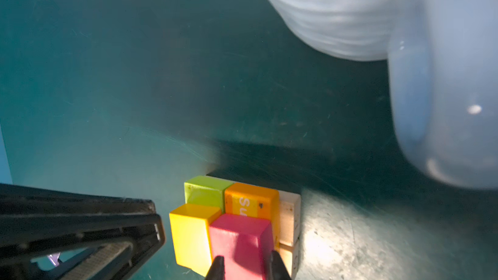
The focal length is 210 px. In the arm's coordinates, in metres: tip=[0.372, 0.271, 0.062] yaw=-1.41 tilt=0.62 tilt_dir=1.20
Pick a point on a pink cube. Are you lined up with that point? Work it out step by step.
Pink cube: at (238, 242)
Where the gripper would land if lowered vertically: (242, 259)
Gap right in the image ≈ -0.002 m
Gap up in the image ≈ 0.008 m
Image right, in the arm's axes = (cos(yaw), sin(yaw)) = (cos(-1.41), sin(-1.41)) = (0.160, -0.987)
Image up, in the arm's axes = (-sin(yaw), cos(yaw)) = (0.987, 0.160)
Move = gap right × image right + gap up × image up = -0.002 × (0.160, -0.987) + 0.008 × (0.987, 0.160) = (0.008, 0.003) m
Goal = tip + move = (0.372, 0.271) + (0.008, 0.003) = (0.380, 0.274) m
Distance to move = √(0.008² + 0.003²) = 0.009 m
Lined up (within 0.02 m)? 0.009 < 0.02, so yes
